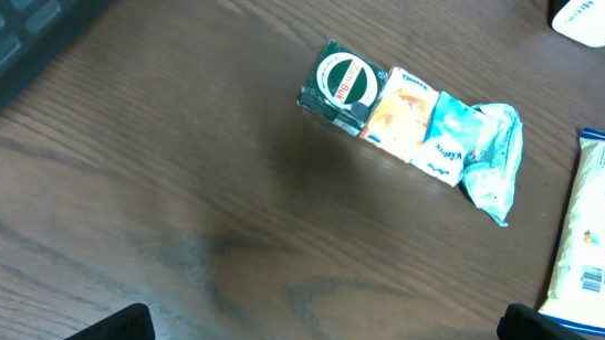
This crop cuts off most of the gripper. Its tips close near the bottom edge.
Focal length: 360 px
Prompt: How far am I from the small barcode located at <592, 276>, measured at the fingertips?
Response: From the fingertips, the distance to the small barcode located at <592, 276> comes to 365 mm.

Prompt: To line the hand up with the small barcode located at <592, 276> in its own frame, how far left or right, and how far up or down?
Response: Aligning the claw with the small barcode located at <592, 276> in the end effector's frame takes 262 mm to the right and 147 mm down.

